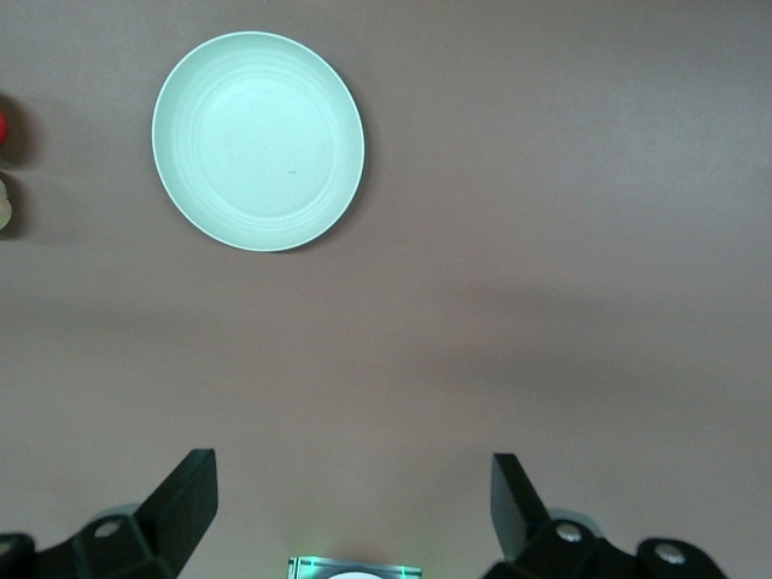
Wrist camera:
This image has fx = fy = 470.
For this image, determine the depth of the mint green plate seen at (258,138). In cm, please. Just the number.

51.6

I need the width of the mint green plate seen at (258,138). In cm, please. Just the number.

22.6

